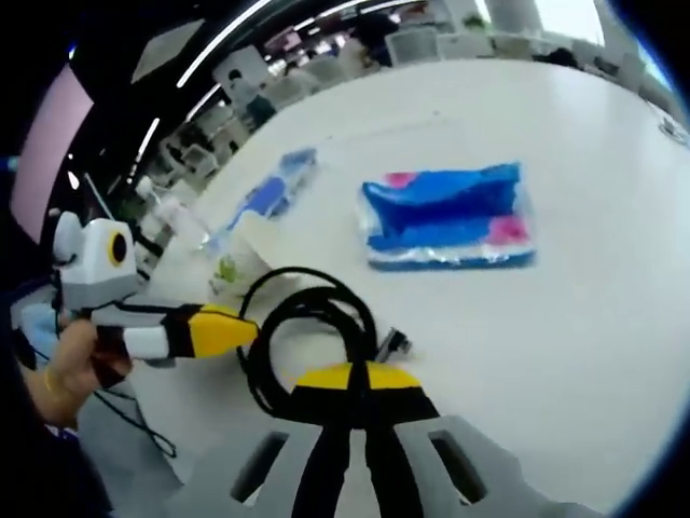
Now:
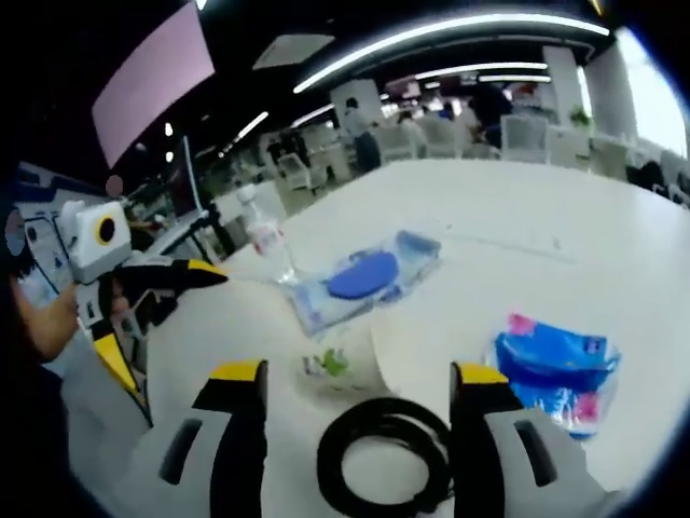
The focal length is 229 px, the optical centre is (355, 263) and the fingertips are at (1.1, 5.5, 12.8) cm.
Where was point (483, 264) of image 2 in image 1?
[361, 151]
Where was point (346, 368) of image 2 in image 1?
[235, 268]
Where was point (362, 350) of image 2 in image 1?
[241, 245]
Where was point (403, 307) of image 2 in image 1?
[293, 212]
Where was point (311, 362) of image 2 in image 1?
[214, 281]
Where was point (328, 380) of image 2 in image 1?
[229, 289]
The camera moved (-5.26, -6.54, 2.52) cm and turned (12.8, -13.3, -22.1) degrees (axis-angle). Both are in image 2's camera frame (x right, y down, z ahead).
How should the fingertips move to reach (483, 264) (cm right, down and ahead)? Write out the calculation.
In image 1: (361, 151)
Lens distortion: too large to triangulate
Depth by eye ≈ 28.0 cm
Right of the camera ≈ 17.6 cm
Down from the camera ≈ 0.2 cm
From the fingertips = (right, down, depth) - fingertips = (17.6, 0.2, 28.0) - (1.1, 5.5, 12.8) = (16.5, -5.3, 15.2) cm
Is that point where the fingertips would close? no
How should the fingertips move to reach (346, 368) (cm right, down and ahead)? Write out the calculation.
In image 1: (235, 268)
Lens distortion: too large to triangulate
Depth by eye ≈ 16.0 cm
Right of the camera ≈ -0.7 cm
Down from the camera ≈ 7.9 cm
From the fingertips = (right, down, depth) - fingertips = (-0.7, 7.9, 16.0) - (1.1, 5.5, 12.8) = (-1.8, 2.4, 3.2) cm
Is that point where the fingertips would close? no
